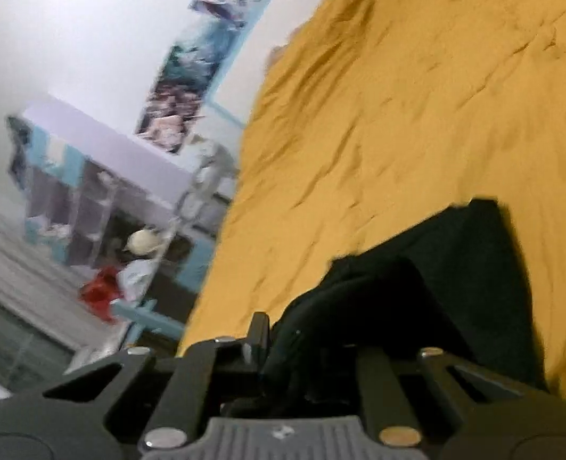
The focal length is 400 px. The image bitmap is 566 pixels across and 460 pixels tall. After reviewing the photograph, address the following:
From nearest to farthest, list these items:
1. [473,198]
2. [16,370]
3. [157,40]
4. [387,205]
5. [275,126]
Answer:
[473,198], [387,205], [275,126], [157,40], [16,370]

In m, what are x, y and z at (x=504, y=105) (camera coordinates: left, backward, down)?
(-0.244, -0.378, -0.138)

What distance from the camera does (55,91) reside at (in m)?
2.23

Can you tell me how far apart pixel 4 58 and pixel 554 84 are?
3.01m

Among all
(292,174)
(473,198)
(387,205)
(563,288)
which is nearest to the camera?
(563,288)

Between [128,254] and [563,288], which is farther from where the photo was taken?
[128,254]

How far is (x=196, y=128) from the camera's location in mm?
2249

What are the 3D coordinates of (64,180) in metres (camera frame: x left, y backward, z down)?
(1.429, -2.327, -0.326)

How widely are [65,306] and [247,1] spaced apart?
2535mm

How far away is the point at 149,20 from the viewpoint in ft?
6.08

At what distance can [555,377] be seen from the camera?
0.19m

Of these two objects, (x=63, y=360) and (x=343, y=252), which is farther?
(x=63, y=360)

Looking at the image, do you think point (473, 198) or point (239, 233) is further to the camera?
point (239, 233)

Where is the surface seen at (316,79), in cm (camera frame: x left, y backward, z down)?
(-12.0, -139.1, -55.1)

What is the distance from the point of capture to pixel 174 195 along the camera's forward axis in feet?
7.74

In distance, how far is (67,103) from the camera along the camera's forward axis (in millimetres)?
2282

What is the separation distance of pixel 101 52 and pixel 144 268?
1.38 m

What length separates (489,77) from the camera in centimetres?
43.6

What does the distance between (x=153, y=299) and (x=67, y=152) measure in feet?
3.60

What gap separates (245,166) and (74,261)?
2050 mm

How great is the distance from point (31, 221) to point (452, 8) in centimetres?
308.2

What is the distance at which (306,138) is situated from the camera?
4.305 ft

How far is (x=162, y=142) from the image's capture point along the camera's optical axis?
2368mm
